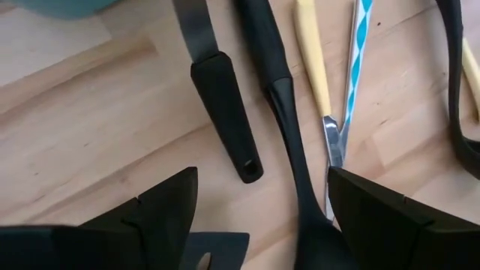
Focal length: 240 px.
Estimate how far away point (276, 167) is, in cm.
23.5
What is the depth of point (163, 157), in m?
0.208
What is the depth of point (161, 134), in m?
0.205
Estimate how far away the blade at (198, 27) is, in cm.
13.6
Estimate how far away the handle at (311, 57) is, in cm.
22.7
